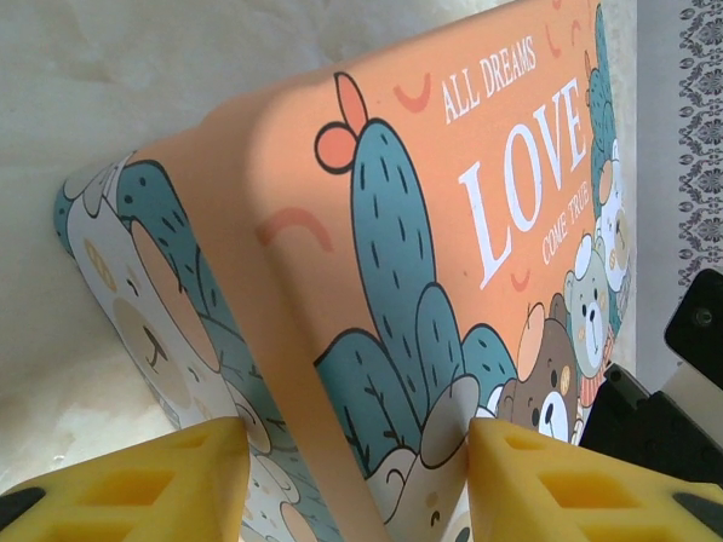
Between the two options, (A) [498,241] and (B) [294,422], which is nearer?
(B) [294,422]

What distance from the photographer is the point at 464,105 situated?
9.0 centimetres

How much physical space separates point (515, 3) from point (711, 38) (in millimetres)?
649

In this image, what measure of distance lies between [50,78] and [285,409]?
88 mm

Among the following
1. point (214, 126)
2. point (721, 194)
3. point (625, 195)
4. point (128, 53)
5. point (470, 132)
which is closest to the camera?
point (214, 126)

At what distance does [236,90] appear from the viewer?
137 millimetres

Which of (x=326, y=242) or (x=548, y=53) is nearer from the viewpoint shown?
(x=326, y=242)

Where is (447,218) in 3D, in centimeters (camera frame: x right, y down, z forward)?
(1.5, -0.9, 8.6)

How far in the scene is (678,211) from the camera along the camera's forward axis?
1.996ft

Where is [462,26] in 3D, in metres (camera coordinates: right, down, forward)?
(0.019, -0.047, 0.091)

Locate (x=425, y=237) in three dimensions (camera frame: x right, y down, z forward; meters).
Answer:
(0.011, -0.006, 0.080)

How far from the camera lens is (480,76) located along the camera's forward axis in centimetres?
9.5

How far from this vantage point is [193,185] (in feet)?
0.199

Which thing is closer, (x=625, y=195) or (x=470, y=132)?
(x=470, y=132)

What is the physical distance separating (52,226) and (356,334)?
7.7 cm

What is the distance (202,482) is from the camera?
6.8 centimetres

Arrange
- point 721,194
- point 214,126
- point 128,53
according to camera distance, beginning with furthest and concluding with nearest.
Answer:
point 721,194 > point 128,53 > point 214,126

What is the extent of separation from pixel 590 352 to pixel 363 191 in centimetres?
12.4

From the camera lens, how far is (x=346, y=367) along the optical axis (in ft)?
0.216

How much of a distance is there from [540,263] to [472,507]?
0.062 meters

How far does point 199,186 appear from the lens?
2.36 inches

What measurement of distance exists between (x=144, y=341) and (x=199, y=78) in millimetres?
73

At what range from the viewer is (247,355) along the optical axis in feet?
0.241
